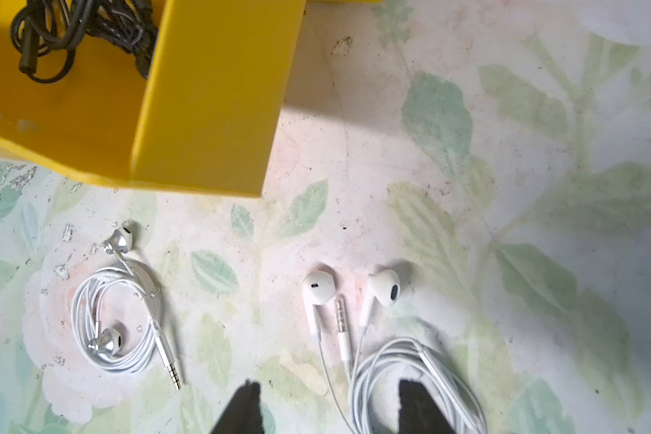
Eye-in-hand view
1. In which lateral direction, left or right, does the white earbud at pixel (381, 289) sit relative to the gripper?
right
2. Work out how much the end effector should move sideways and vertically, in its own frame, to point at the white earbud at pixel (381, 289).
0.028 m right, 0.038 m down
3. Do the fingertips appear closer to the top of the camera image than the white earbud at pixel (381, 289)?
no
